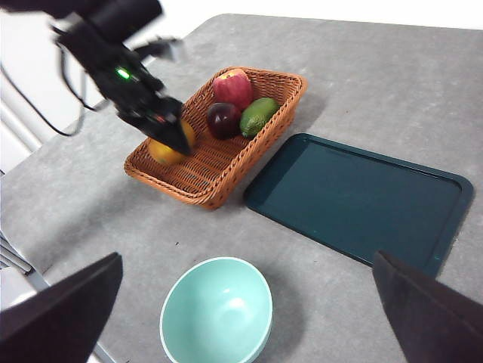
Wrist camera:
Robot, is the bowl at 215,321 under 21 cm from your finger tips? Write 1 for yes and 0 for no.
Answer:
0
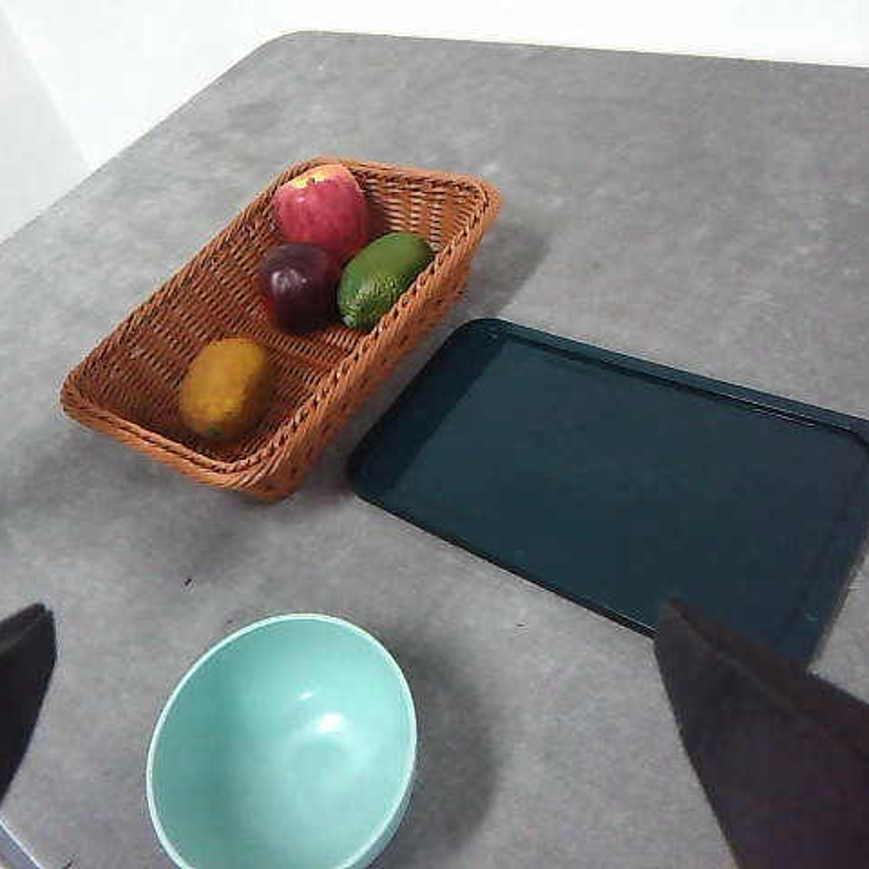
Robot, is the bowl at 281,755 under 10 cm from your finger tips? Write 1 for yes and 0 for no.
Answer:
0
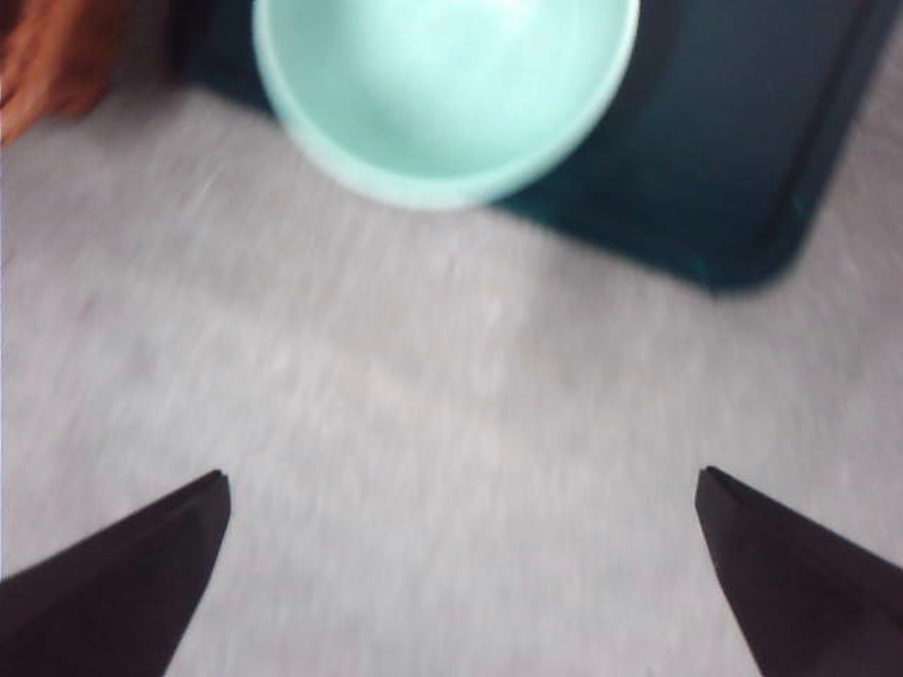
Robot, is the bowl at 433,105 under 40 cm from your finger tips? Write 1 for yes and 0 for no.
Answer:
1
